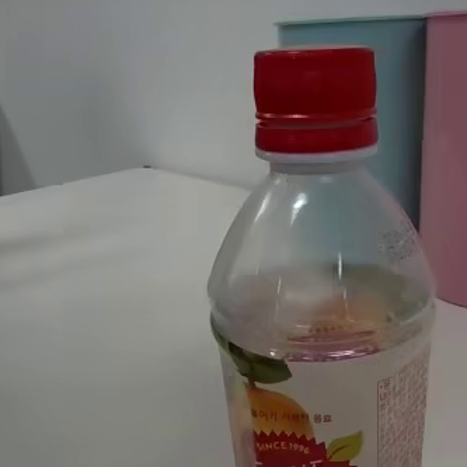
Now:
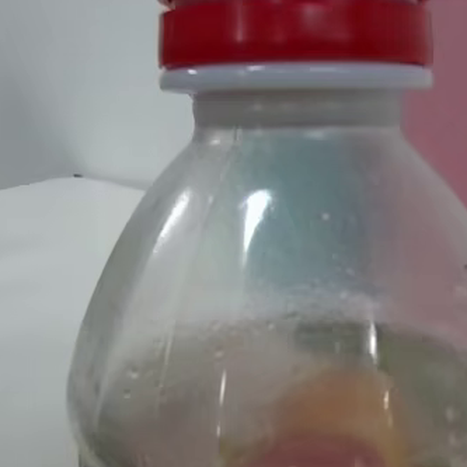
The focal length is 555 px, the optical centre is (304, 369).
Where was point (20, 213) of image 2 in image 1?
[100, 201]
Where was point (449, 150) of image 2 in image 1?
[465, 150]
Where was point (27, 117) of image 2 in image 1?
[104, 114]
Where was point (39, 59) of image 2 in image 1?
[118, 64]
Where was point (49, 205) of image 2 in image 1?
[125, 194]
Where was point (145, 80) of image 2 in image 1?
[210, 83]
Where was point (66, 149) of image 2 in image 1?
[138, 143]
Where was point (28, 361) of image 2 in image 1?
[120, 319]
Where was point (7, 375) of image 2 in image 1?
[104, 329]
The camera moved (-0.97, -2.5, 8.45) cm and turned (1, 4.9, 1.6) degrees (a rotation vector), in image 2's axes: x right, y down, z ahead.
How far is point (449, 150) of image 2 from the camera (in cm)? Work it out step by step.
Same point in image 1: (465, 150)
Lens distortion: small
With the camera's turn undone = (465, 150) rotated by (-1, -4.9, -1.6) degrees = (408, 162)
Parallax in x = 408 − 449 = -41 px
Pixels from centre = 408 − 304 = 104 px
Depth = (focal length × move right − pixels from centre × move ahead) ÷ parallax = (555 × (-0.97) − 104 × 8.45) ÷ (-41) = (-538.35 − 878.8) ÷ (-41) = -1417.15 ÷ (-41) = 34.6 cm
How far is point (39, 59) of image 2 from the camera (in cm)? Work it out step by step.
Same point in image 1: (118, 64)
Lens distortion: too large to triangulate
Depth by eye ≈ 86.9 cm
